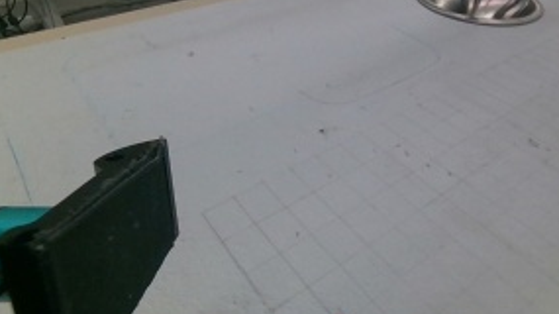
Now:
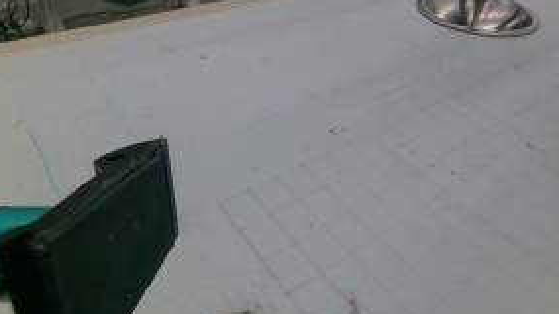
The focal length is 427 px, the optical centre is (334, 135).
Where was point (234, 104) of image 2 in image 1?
[221, 104]
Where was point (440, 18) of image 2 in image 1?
[439, 7]
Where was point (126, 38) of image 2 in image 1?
[111, 35]
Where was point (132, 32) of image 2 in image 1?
[117, 29]
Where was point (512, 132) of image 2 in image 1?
[514, 128]
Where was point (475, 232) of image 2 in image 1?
[473, 239]
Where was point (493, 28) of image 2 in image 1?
[494, 16]
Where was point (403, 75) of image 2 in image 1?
[398, 69]
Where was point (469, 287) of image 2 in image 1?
[466, 300]
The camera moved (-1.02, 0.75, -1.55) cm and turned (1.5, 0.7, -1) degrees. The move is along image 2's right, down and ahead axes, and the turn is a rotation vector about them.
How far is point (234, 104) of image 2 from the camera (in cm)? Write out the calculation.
Same point in image 1: (221, 104)
Lens distortion: small
Without the rotation = (221, 104) rotated by (-1.5, -0.7, 1) degrees = (216, 113)
Shift in x = 216 - 234 = -18 px
Pixels from centre = 216 - 334 = -118 px
Depth = (focal length * move right - pixels from centre * move ahead) / shift = (427 * (-1.02) - (-118) * (-1.55)) / (-18) = (-435.54 - 182.9) / (-18) = -618.44 / (-18) = 34.4 cm
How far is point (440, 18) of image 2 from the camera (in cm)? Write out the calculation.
Same point in image 1: (439, 7)
Lens distortion: small
Without the rotation = (439, 7) rotated by (-1.5, -0.7, 1) degrees = (435, 21)
Shift in x = 435 - 440 = -5 px, too small to triangulate
Estimated depth ≈ 49.5 cm
